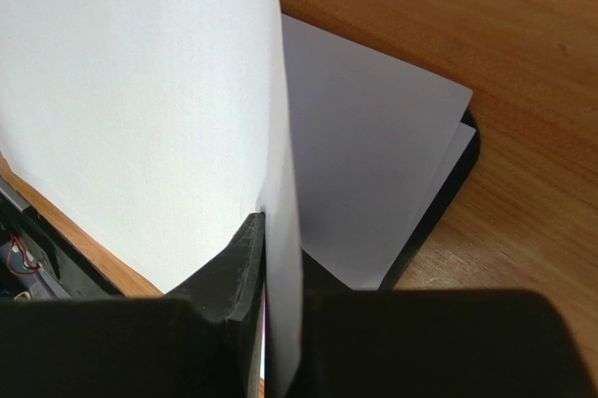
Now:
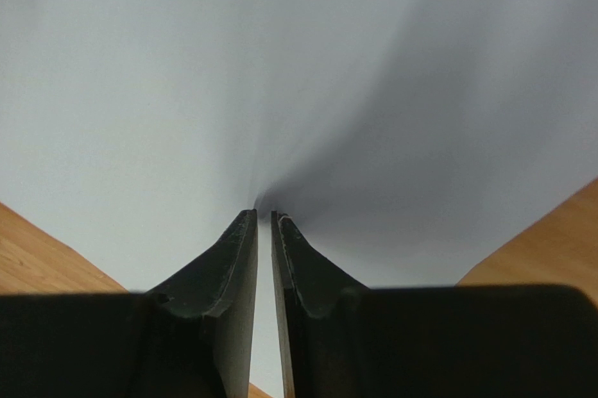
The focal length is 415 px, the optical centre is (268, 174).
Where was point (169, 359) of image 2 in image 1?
on the gripper
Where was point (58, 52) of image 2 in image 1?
[94, 102]
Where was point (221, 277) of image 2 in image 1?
on the gripper
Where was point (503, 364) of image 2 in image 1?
on the gripper
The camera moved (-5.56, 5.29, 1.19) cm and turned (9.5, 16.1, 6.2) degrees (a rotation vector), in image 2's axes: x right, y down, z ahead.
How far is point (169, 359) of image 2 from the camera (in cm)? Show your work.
In image 1: it moves with the camera, so can't triangulate
Depth by eye: about 4.4 cm
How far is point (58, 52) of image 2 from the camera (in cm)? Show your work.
In image 1: (94, 102)
Lens distortion: small
Without the rotation = (94, 102) rotated by (-9.5, -16.1, -6.2) degrees = (-67, 195)
Parallax in y = 195 - 52 = 143 px
Pixels from centre = 195 - 174 = 21 px
Depth = (focal length * move down - pixels from centre * move ahead) / parallax = (415 * 5.29 - 21 * 1.19) / 143 = (2195.35 - 24.99) / 143 = 2170.36 / 143 = 15.2 cm
